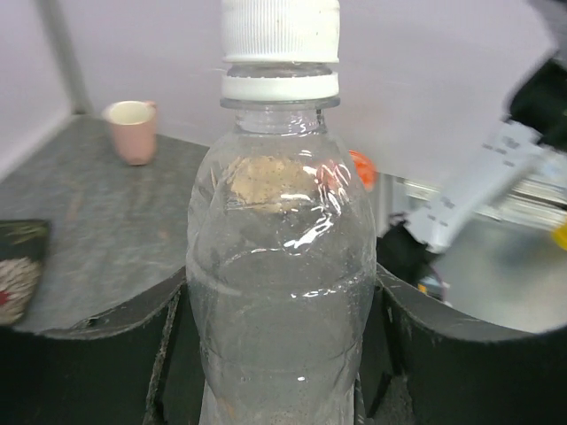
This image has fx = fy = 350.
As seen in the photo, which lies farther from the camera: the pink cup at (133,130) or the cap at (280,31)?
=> It would be the pink cup.
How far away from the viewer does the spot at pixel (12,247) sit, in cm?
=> Close to 54.9 cm.
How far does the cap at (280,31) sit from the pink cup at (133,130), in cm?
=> Roughly 65.3 cm in a straight line.
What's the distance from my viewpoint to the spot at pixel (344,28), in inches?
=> It's 24.5 in away.
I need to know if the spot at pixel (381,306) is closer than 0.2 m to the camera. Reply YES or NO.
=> YES
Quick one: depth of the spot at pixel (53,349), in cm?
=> That's 4.3 cm.
